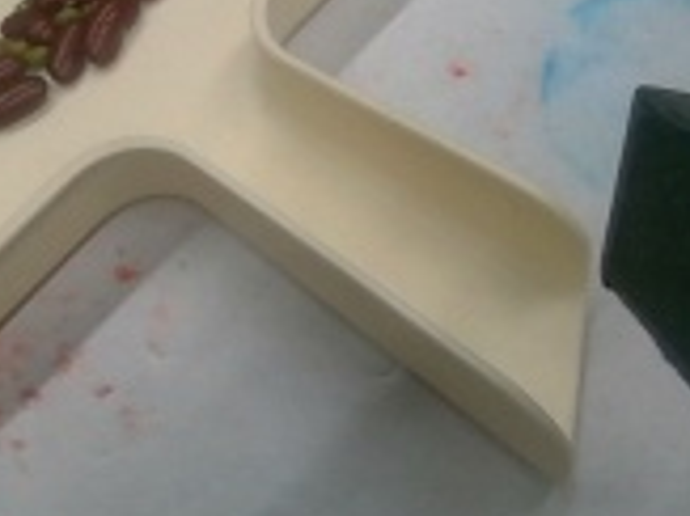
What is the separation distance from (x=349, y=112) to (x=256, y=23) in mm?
23

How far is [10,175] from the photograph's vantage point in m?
0.170

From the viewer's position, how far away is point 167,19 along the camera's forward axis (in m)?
0.182

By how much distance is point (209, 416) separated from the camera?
0.475ft

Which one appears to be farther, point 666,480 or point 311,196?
point 311,196

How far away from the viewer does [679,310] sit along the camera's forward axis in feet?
0.320

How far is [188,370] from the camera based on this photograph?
149 millimetres

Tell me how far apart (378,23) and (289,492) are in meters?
0.088

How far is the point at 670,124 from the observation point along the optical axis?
9.5 centimetres

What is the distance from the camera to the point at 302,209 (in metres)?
0.159

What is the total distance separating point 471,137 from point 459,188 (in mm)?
12

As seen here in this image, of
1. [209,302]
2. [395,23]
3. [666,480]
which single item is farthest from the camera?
[395,23]

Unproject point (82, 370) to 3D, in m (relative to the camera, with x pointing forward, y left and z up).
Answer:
(0.151, 0.044, -0.019)

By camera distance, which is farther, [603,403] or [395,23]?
[395,23]

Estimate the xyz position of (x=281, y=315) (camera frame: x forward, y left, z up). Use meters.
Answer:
(0.151, 0.011, -0.009)

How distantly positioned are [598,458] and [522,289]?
27 millimetres

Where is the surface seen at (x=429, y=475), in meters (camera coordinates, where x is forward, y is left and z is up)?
(0.137, -0.012, -0.031)

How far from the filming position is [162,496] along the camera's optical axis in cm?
14.0

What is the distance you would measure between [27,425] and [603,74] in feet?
0.374

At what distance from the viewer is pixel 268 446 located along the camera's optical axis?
5.58 inches

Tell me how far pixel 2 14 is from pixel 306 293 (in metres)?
0.096

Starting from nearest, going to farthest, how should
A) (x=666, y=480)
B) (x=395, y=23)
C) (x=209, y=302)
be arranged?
(x=666, y=480) < (x=209, y=302) < (x=395, y=23)

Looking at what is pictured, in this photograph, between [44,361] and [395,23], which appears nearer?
[44,361]
